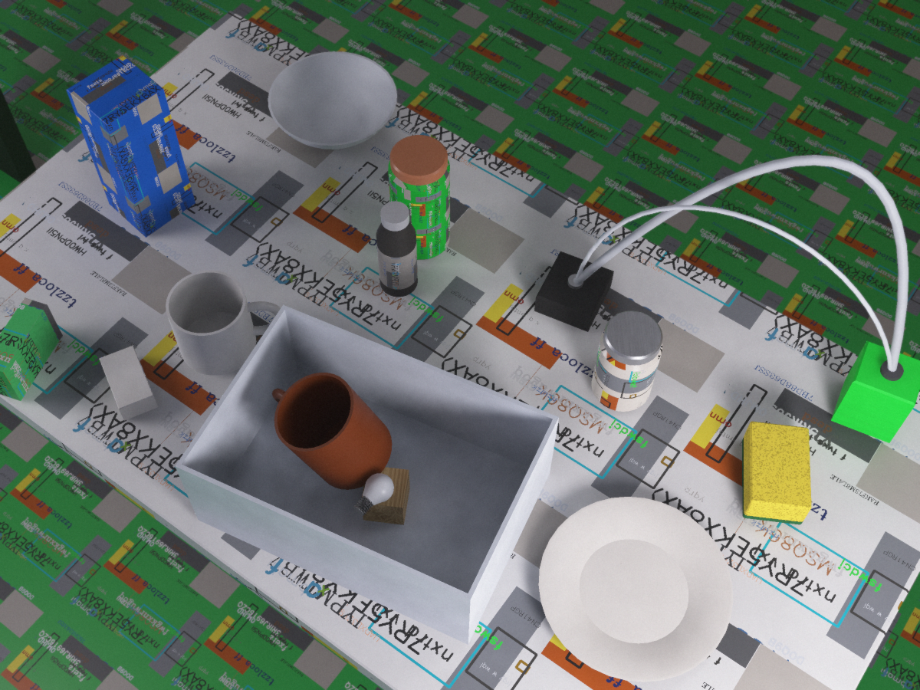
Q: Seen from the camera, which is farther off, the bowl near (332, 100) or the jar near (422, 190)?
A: The bowl.
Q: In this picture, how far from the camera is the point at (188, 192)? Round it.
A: 5 ft.
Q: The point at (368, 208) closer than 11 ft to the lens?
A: Yes.
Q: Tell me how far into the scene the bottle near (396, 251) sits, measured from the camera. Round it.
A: 4 ft.
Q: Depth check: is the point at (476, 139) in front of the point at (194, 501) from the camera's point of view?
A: No.
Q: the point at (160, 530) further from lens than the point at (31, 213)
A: Yes.
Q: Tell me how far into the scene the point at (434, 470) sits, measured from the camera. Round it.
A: 4 ft.
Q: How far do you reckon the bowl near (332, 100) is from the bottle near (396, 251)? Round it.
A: 1 ft.
